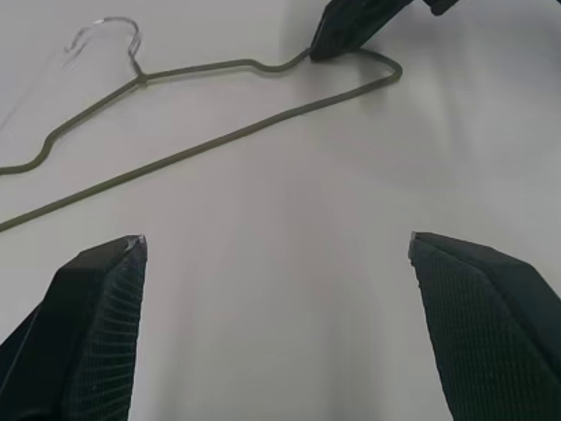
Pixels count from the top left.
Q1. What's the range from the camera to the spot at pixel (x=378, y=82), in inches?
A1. Close to 12.5 in.

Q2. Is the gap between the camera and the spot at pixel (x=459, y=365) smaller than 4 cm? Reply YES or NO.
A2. NO

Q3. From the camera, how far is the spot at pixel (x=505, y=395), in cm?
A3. Close to 7.2 cm.

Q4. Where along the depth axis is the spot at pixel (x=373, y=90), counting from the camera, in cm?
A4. About 31.3 cm.

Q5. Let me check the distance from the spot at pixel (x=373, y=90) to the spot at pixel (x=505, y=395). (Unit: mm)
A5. Best guess: 259 mm.

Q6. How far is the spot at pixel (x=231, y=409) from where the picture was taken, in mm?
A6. 195 mm from the camera.

